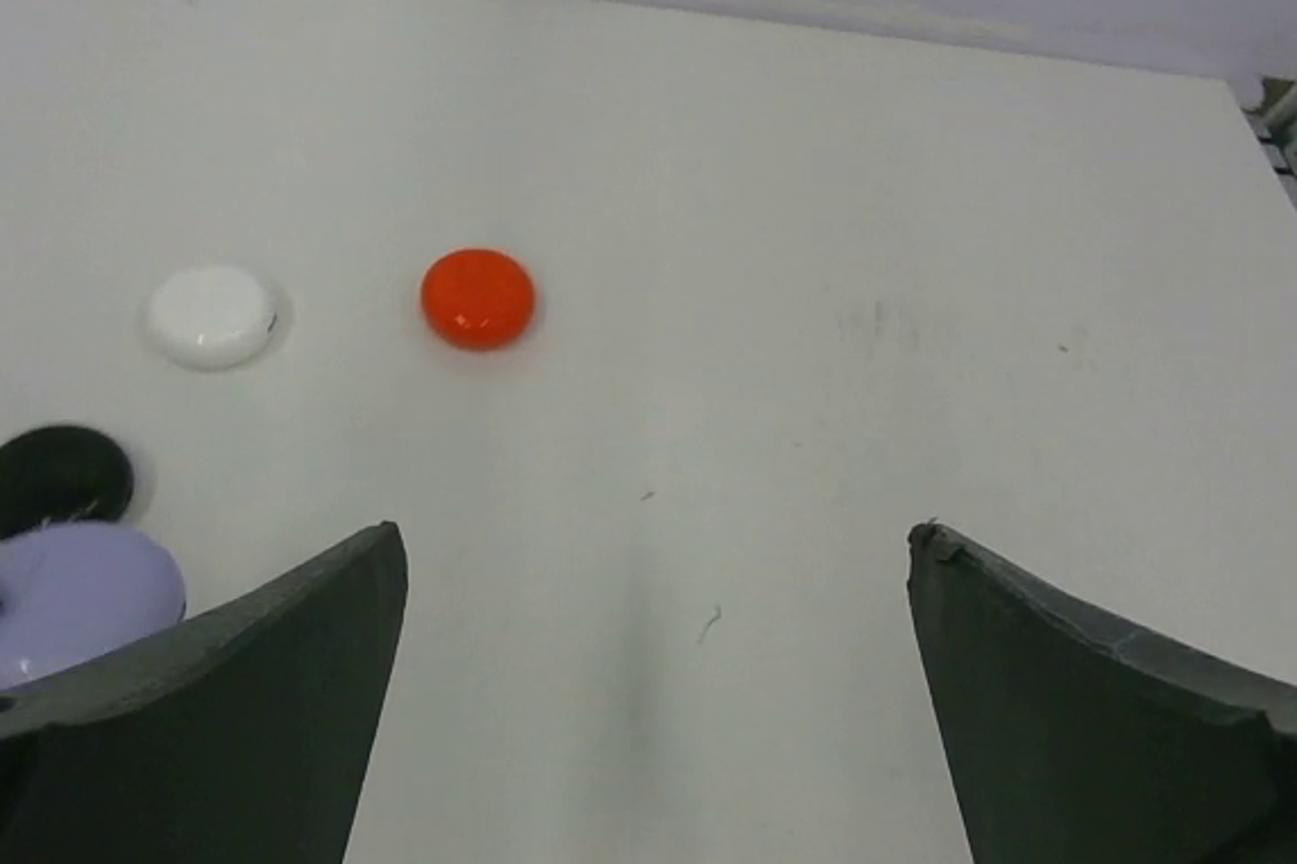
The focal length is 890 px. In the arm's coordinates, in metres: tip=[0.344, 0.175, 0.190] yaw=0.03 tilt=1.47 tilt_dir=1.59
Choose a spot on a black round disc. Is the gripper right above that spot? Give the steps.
Black round disc: at (60, 472)
Going straight down, the gripper lands at: (597, 781)
Error right in the image: about -0.194 m
Error up in the image: about 0.095 m
Image right, in the arm's axes = (cos(yaw), sin(yaw)) = (cos(0.03), sin(0.03)) = (1.000, 0.030)
Image up, in the arm's axes = (-sin(yaw), cos(yaw)) = (-0.030, 1.000)
Move = error right * image right + error up * image up = -0.194 * (1.000, 0.030) + 0.095 * (-0.030, 1.000) = (-0.197, 0.089) m
New position = tip + move = (0.344, 0.175) + (-0.197, 0.089) = (0.147, 0.264) m
Length of the move = sqrt((-0.197)^2 + 0.089^2) = 0.216 m
Lined up (within 0.02 m)? 0.216 >= 0.02, so no
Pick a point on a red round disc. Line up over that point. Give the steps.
Red round disc: at (477, 295)
Going straight down, the gripper lands at: (597, 781)
Error right in the image: about -0.059 m
Error up in the image: about 0.192 m
Image right, in the arm's axes = (cos(yaw), sin(yaw)) = (cos(0.03), sin(0.03)) = (1.000, 0.030)
Image up, in the arm's axes = (-sin(yaw), cos(yaw)) = (-0.030, 1.000)
Move = error right * image right + error up * image up = -0.059 * (1.000, 0.030) + 0.192 * (-0.030, 1.000) = (-0.065, 0.190) m
New position = tip + move = (0.344, 0.175) + (-0.065, 0.190) = (0.279, 0.365) m
Length of the move = sqrt((-0.065)^2 + 0.190^2) = 0.201 m
Lined up to begin with (within 0.02 m)? 0.201 >= 0.02, so no
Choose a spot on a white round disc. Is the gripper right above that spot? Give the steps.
White round disc: at (209, 318)
Going straight down, the gripper lands at: (597, 781)
Error right in the image: about -0.163 m
Error up in the image: about 0.169 m
Image right, in the arm's axes = (cos(yaw), sin(yaw)) = (cos(0.03), sin(0.03)) = (1.000, 0.030)
Image up, in the arm's axes = (-sin(yaw), cos(yaw)) = (-0.030, 1.000)
Move = error right * image right + error up * image up = -0.163 * (1.000, 0.030) + 0.169 * (-0.030, 1.000) = (-0.168, 0.164) m
New position = tip + move = (0.344, 0.175) + (-0.168, 0.164) = (0.176, 0.339) m
Length of the move = sqrt((-0.168)^2 + 0.164^2) = 0.235 m
Lined up (within 0.02 m)? 0.235 >= 0.02, so no
